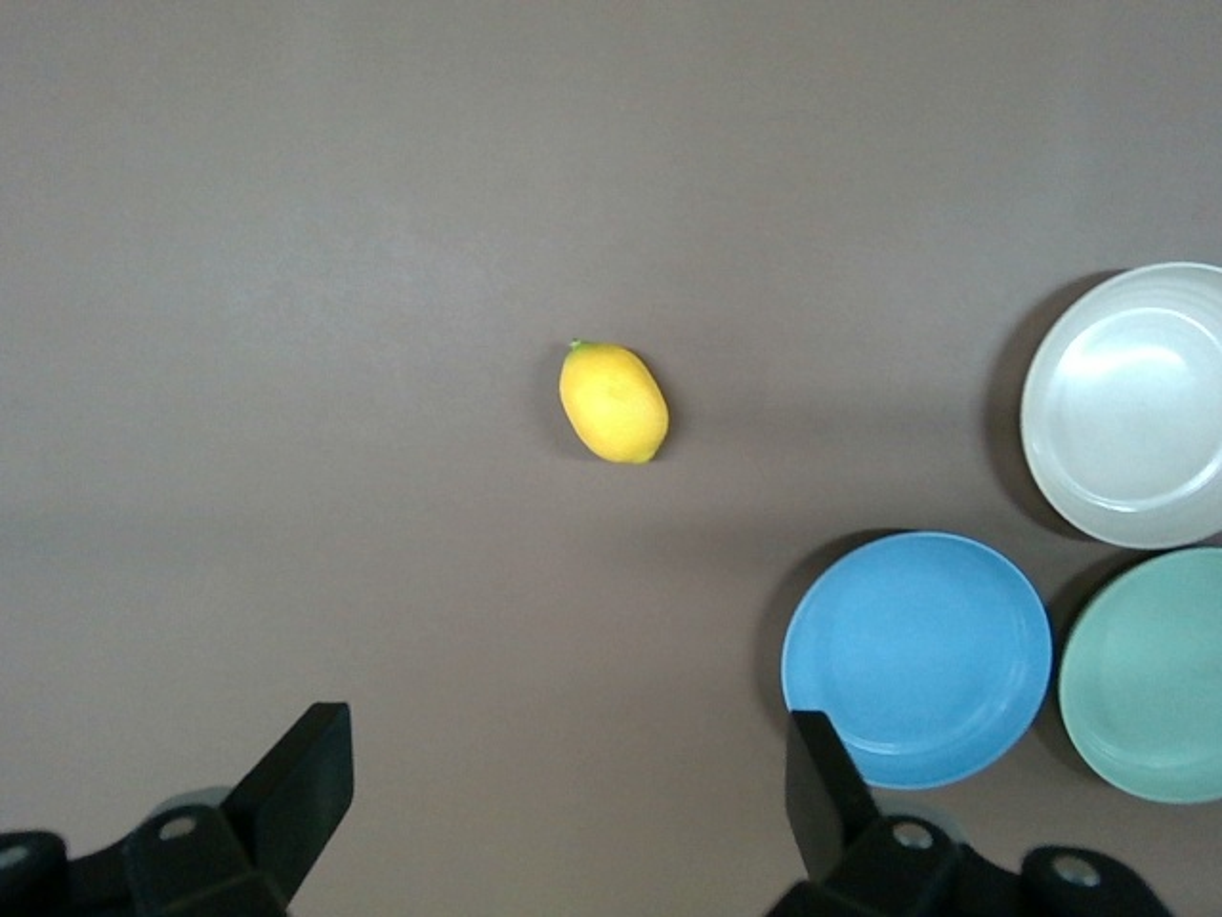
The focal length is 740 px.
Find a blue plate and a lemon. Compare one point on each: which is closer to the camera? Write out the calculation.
Blue plate: pixel (919, 640), depth ~ 55.3 cm
Lemon: pixel (613, 400), depth ~ 47.3 cm
Compare the depths: 47.3 < 55.3
Closer: lemon
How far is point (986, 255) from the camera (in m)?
0.51
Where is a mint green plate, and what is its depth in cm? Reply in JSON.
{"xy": [1142, 654], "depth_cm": 55.3}
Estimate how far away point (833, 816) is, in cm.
11.6
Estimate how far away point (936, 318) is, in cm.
52.1
